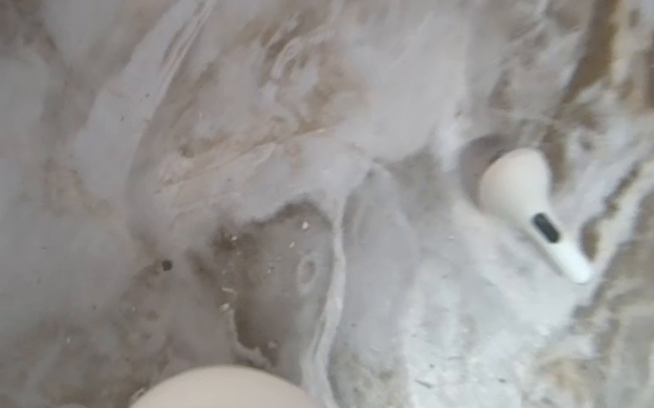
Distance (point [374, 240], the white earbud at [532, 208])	0.03 meters
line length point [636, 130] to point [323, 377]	0.09 meters
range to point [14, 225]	0.12 meters
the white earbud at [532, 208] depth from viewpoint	0.12 meters
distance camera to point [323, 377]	0.13 meters
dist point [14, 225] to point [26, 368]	0.03 meters
